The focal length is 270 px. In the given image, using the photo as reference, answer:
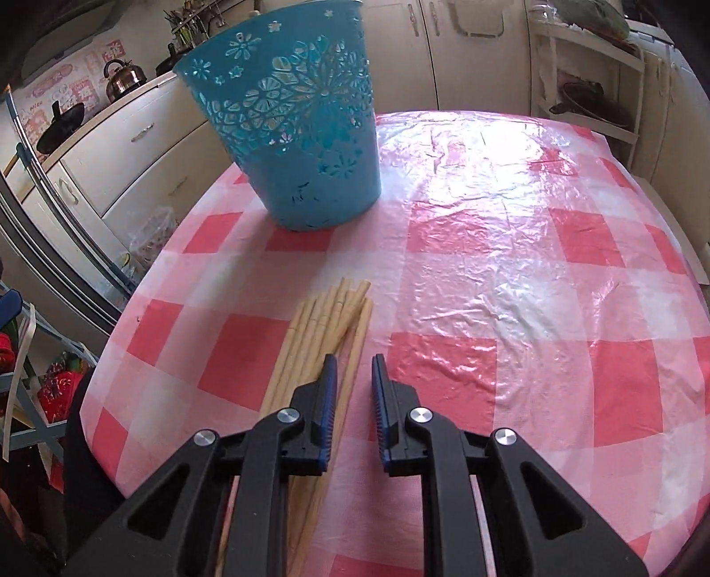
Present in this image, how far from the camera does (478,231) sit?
0.552 feet

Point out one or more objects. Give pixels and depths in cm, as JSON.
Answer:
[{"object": "chopsticks", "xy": [318, 336], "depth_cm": 14.6}]

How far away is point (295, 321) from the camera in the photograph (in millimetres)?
159

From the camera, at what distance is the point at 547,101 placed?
1.718 feet

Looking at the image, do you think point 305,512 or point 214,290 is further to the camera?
point 214,290

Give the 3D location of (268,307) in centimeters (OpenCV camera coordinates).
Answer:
(-5.6, 0.7, 17.1)

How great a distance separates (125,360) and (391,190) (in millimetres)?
276

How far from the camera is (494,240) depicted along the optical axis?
0.16 metres

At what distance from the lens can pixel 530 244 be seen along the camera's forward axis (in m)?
0.15

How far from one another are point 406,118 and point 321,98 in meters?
0.24

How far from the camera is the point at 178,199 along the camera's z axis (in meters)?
1.05

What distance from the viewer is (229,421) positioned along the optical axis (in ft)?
0.42

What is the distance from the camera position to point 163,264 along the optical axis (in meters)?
0.23

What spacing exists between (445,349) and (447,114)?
0.33 m

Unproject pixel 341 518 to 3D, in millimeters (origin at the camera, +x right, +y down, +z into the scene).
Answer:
(-6, 96, 90)

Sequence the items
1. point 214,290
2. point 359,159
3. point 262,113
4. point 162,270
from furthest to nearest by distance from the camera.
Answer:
point 162,270, point 214,290, point 359,159, point 262,113

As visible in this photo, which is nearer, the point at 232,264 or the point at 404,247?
the point at 404,247

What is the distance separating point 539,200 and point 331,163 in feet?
0.54
